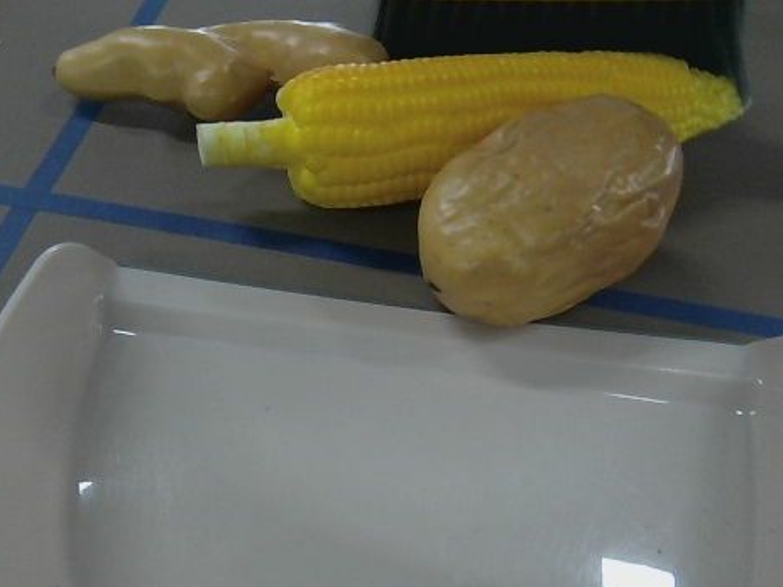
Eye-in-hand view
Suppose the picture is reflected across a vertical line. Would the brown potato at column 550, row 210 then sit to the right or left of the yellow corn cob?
Left
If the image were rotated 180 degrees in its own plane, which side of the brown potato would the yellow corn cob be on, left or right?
Right
